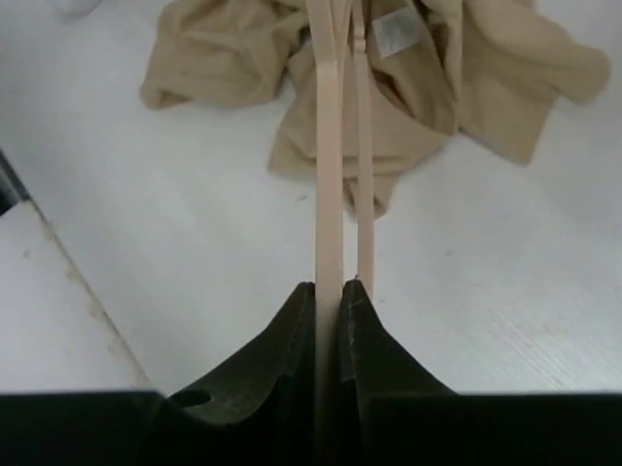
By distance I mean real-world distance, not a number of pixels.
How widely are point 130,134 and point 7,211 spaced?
126 millimetres

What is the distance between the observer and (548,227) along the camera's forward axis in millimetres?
409

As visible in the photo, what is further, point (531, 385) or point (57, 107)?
point (57, 107)

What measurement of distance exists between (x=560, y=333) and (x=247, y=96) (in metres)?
0.323

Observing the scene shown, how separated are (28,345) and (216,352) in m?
0.156

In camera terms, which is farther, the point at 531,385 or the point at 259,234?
the point at 259,234

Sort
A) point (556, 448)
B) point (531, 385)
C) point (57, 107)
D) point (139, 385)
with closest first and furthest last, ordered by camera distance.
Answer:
1. point (556, 448)
2. point (531, 385)
3. point (139, 385)
4. point (57, 107)

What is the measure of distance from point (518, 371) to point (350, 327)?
318 mm

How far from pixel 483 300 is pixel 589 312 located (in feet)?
0.252

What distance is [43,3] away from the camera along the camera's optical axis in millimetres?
577

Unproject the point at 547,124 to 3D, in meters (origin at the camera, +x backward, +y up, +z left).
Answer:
(-0.438, 0.091, -0.197)

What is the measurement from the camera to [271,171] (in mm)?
467

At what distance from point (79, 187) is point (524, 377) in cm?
40.1

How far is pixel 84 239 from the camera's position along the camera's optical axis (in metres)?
0.476

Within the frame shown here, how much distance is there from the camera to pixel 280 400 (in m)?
0.073

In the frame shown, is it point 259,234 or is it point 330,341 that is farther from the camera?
point 259,234

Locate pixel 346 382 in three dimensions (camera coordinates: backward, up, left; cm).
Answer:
(-8.2, -2.3, -0.5)

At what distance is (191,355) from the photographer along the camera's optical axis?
426mm

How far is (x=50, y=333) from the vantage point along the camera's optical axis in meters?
0.451

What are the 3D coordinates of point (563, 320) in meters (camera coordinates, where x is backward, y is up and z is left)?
(-0.385, -0.065, -0.185)

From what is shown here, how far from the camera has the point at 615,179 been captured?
41.2 cm

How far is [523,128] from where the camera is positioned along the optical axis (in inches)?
17.11

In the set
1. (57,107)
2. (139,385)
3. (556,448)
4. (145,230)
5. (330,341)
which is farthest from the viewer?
(57,107)
